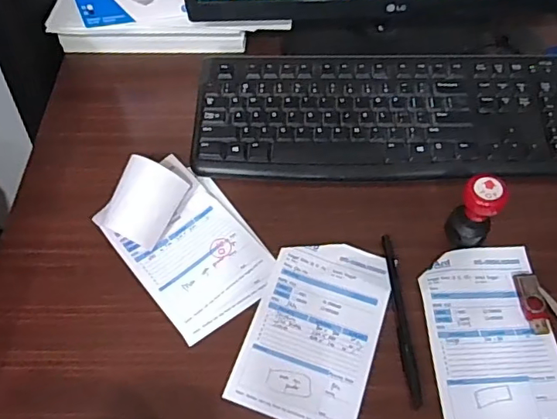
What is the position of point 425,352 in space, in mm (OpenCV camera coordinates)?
(121, 118, 431)

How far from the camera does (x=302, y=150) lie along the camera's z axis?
0.53 metres

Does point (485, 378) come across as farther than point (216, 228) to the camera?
No

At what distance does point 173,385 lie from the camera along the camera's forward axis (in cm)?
42.7

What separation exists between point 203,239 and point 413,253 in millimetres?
197

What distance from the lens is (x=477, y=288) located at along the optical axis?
0.46 metres

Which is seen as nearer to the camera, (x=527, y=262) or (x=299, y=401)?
(x=299, y=401)

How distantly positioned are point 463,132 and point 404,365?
0.800 feet

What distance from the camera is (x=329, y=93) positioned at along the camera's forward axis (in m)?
0.55

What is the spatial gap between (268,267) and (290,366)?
90 millimetres

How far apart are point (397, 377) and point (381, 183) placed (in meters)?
0.18

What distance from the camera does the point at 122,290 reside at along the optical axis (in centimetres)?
46.9

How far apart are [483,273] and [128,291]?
0.32 metres

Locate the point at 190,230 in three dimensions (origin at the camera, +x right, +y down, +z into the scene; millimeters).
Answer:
(-85, 20, 502)

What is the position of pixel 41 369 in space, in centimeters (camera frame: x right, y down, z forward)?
(-20.0, 13.4, 44.0)

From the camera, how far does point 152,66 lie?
63.7 centimetres

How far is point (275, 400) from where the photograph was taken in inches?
16.51

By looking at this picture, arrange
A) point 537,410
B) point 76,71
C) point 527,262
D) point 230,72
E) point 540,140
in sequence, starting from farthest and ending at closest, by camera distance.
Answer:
point 76,71, point 230,72, point 540,140, point 527,262, point 537,410

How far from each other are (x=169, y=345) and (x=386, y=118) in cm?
30.9

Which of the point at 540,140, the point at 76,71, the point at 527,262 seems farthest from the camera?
the point at 76,71

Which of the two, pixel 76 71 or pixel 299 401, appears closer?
pixel 299 401

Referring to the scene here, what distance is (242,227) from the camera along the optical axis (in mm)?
500

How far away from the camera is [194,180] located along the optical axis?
0.53m
